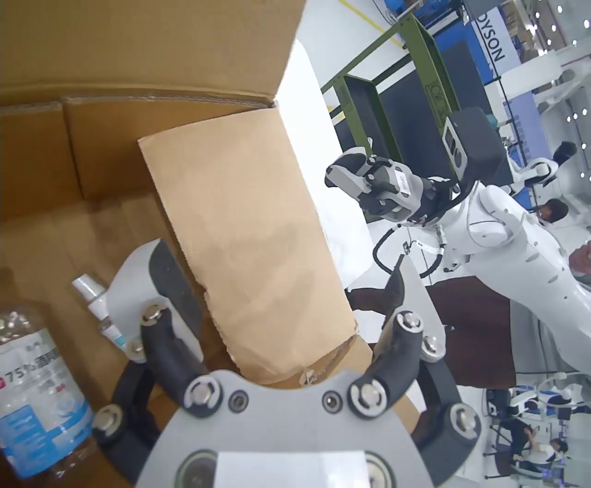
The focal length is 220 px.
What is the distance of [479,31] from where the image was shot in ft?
9.853

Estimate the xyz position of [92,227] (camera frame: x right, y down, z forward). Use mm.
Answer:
(-199, -20, 216)

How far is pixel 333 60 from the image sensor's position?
6.257ft

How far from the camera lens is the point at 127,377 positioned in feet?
0.251

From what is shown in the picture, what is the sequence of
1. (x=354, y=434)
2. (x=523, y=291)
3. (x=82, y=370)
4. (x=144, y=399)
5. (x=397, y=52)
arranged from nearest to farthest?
(x=354, y=434)
(x=144, y=399)
(x=82, y=370)
(x=523, y=291)
(x=397, y=52)

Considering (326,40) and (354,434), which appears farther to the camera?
(326,40)

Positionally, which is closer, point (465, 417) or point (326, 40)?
point (465, 417)

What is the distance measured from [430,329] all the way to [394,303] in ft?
0.061

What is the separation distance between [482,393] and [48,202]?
4.614 meters

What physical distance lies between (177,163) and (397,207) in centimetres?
24.5

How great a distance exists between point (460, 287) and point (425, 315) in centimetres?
92.4

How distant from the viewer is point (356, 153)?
0.255m

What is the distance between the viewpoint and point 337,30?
81.86 inches

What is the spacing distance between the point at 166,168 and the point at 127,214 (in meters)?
0.112

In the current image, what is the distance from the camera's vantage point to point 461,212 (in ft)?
0.917

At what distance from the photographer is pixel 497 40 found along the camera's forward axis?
2.914 metres

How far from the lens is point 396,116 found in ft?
4.019

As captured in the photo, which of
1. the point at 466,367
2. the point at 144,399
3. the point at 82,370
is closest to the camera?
the point at 144,399

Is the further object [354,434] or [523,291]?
[523,291]

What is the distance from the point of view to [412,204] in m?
0.259

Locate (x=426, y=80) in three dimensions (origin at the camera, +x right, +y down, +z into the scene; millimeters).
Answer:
(481, -573, 719)

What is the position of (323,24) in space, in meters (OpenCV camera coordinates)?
(0.345, -2.075, 1.937)

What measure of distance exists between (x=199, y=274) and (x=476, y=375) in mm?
912
